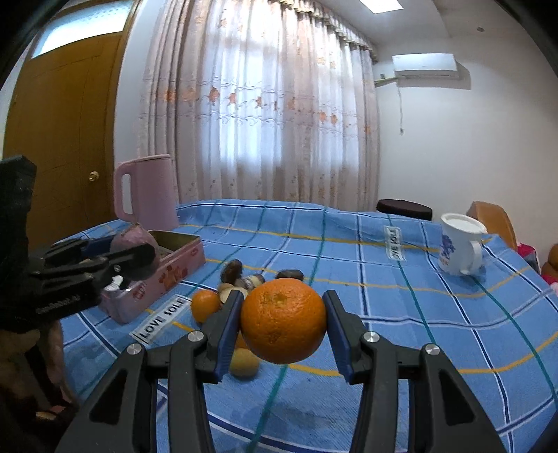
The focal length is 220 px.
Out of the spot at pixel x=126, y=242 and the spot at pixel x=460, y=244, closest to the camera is the spot at pixel x=126, y=242.
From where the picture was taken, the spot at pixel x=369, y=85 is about 186.5 cm away.
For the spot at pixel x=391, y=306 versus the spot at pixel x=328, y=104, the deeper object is the spot at pixel x=328, y=104.
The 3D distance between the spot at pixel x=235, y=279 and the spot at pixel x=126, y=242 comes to 17.2 cm.
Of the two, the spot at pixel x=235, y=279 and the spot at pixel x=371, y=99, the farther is the spot at pixel x=371, y=99.
